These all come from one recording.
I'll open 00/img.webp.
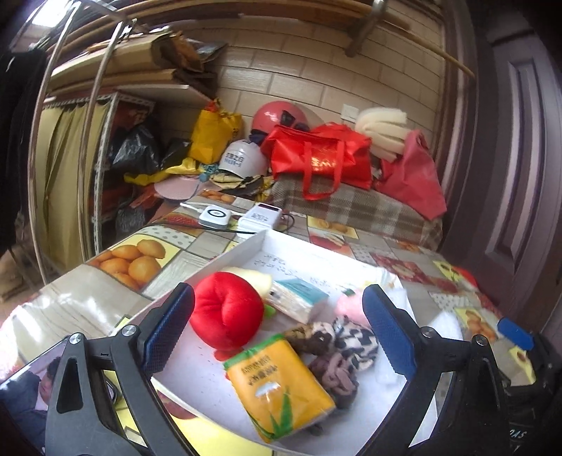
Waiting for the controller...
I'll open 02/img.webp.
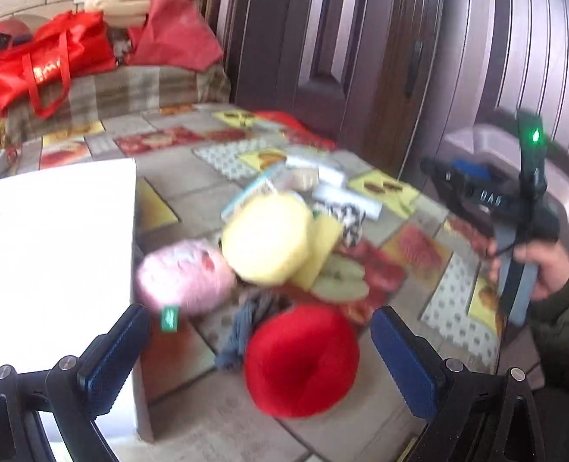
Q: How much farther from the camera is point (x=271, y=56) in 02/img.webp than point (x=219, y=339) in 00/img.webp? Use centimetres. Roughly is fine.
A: 69 cm.
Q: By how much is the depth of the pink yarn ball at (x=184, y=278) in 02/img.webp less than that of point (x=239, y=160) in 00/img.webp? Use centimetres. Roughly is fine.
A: 67 cm.
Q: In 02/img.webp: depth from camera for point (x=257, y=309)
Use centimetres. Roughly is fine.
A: 16 cm.
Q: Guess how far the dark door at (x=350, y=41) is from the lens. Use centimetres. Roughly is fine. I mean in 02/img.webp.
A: 67 cm.
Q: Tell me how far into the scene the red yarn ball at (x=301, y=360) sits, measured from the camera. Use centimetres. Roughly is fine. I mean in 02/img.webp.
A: 13 cm.
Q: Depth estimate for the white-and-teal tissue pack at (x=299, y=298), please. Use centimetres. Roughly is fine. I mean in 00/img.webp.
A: 20 cm.
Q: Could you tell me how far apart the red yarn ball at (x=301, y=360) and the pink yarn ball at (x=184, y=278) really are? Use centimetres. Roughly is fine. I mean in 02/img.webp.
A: 9 cm.
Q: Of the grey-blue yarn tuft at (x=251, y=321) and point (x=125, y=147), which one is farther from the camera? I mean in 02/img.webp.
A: Point (x=125, y=147).
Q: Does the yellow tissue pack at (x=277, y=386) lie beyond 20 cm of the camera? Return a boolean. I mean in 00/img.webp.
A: False
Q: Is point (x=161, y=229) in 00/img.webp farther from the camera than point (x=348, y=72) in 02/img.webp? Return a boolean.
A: False
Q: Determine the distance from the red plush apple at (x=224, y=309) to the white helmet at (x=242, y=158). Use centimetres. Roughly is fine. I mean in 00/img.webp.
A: 77 cm.
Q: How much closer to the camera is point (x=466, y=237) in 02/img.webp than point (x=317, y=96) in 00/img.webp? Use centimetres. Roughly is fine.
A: 58 cm.
